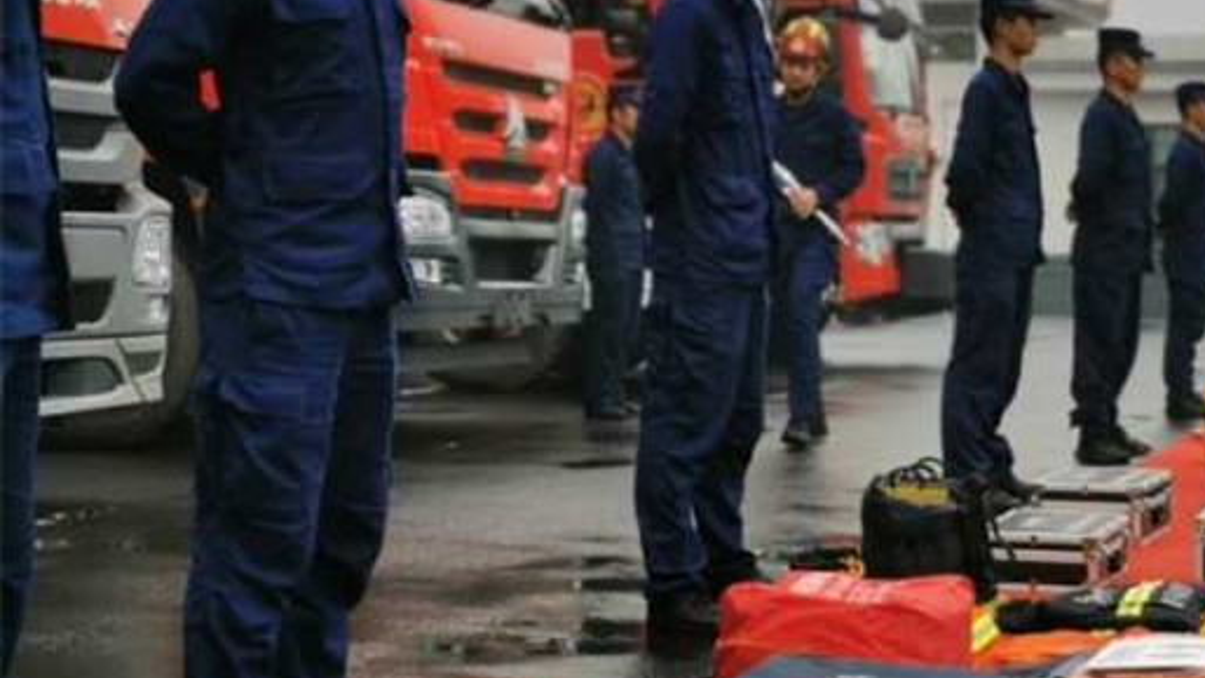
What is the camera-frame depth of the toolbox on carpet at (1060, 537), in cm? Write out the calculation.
Edges: (989, 537), (1131, 542)
Physical size across the line of sight ≈ 40.5 cm
Size in pixels = √((1131 − 989)² + (542 − 537)²) = 142 px
Focal length ≈ 2540 px
Distance from the camera = focal length × physical size ÷ size in pixels = 2540 × 40.5 ÷ 142 = 724.4 cm
